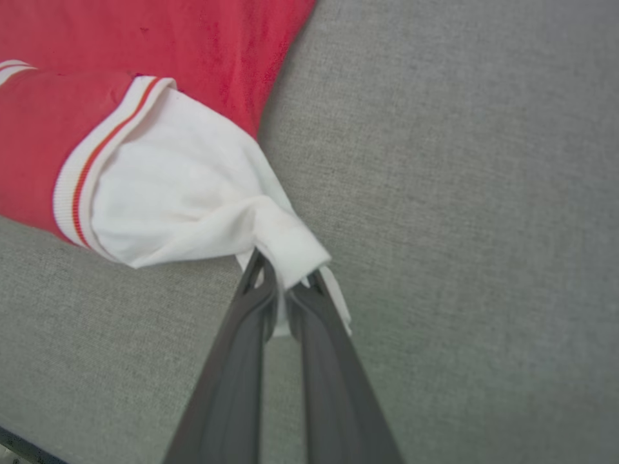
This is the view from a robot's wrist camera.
depth at pixel (427,221) (inches) = 5.8
range pixel (29,252) to pixel (427,221) (inches) = 7.5
Euclidean distance pixel (441,432) to pixel (240,136) (inches) = 5.7
